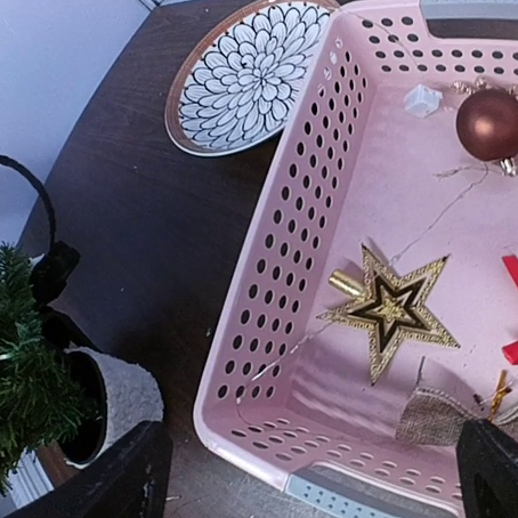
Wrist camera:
When the gold star and the burlap bow are slid together sideways, which edge of the gold star makes contact, left or right?
A: left B: right
B

To set a cup down right next to the brown ball, which side of the image should it go on, left or right?
A: left B: right
B

If the brown ball were pushed a little toward the left edge of the frame, would it get farther from the centre?
A: yes B: no
B

If we cropped this photo down to only its right half, would the burlap bow still be in it?
A: no B: yes
B

